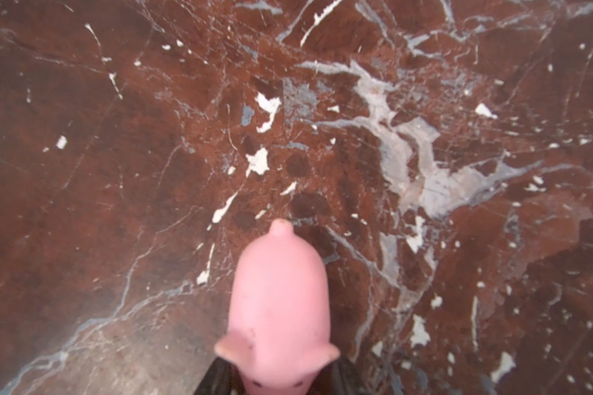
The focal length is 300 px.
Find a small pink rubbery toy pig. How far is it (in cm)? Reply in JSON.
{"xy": [277, 346], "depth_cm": 8.2}
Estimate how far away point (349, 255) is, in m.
0.11
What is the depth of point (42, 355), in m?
0.11
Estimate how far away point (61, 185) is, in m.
0.12
